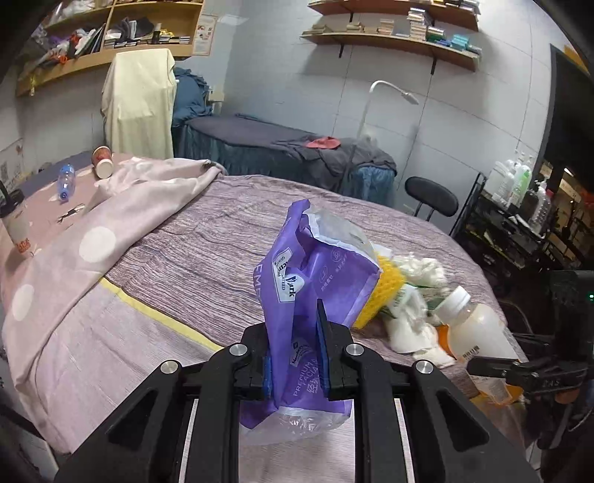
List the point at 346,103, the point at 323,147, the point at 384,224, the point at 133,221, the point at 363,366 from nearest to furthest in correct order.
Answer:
the point at 363,366, the point at 133,221, the point at 384,224, the point at 323,147, the point at 346,103

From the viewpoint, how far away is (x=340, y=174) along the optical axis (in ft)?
2.755

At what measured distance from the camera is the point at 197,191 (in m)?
0.474

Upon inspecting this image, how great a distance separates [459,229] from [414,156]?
2.094 ft

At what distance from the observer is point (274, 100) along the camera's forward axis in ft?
5.740

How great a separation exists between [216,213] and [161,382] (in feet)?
1.343

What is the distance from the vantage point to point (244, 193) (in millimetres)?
515

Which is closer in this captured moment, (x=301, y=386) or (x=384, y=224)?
(x=301, y=386)

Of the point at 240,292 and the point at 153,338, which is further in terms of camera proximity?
the point at 240,292

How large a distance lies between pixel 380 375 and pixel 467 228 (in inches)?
35.29

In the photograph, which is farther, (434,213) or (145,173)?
(434,213)

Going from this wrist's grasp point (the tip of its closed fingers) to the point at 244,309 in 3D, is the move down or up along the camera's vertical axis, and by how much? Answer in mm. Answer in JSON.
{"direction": "down", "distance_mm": 35}

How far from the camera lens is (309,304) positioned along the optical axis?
0.313 ft

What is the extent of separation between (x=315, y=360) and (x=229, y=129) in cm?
151.2

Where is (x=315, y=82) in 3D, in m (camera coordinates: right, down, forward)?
(0.133, -1.277, 1.410)

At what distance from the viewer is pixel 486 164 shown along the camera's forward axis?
85.4 cm

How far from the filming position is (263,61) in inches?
65.31

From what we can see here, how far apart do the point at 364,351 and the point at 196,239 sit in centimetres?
34.0

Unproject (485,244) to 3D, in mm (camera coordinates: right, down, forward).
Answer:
(706, -18, 651)

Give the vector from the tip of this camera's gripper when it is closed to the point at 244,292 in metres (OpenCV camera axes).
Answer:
(-0.067, 0.019, 0.144)

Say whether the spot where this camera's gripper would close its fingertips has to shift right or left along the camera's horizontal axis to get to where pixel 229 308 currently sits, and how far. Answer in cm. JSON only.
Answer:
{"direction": "left", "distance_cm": 8.0}

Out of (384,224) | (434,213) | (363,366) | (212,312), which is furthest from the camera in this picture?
(434,213)

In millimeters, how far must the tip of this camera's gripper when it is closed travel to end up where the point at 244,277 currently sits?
184

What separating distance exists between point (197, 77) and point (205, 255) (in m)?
2.518

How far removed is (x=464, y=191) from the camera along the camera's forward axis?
1.002m

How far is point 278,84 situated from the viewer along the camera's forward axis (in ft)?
5.398

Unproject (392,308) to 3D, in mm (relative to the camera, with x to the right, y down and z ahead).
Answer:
(109, 69, 243)
